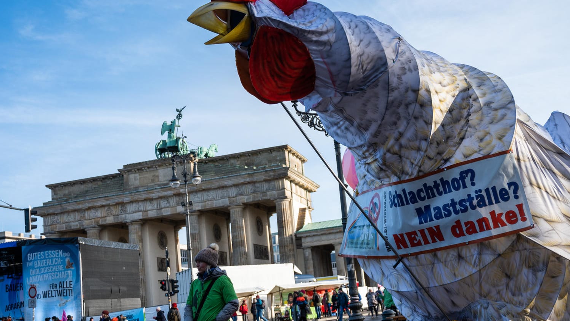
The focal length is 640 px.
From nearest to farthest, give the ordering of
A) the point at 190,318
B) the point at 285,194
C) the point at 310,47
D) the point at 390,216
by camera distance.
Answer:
the point at 310,47
the point at 390,216
the point at 190,318
the point at 285,194

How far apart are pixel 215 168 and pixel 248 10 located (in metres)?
55.0

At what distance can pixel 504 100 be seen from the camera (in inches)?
165

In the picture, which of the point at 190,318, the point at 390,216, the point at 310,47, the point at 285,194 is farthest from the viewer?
the point at 285,194

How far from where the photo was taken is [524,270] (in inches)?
158

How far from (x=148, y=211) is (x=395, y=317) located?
4897 cm

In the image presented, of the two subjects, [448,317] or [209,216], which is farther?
[209,216]

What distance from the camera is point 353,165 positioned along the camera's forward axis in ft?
19.4

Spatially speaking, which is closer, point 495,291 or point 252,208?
point 495,291

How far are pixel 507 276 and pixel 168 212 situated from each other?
182 ft

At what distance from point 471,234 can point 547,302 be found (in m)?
0.67

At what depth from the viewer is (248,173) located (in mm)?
56149

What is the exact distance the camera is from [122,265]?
3538 centimetres

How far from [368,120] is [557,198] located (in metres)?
1.29

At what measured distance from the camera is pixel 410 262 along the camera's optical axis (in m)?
4.41

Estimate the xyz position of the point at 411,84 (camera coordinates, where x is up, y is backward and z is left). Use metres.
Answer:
(0.47, -3.89, -0.77)

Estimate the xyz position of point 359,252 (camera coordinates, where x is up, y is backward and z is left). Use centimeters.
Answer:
(-70, -486, -57)

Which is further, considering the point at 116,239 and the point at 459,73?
the point at 116,239

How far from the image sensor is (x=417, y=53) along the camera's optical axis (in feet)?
13.4

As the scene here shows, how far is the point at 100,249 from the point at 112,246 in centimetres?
137

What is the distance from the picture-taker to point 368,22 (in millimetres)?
3928

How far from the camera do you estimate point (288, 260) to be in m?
54.1

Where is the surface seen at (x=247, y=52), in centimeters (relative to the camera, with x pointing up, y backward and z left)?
(68, -404, 24)
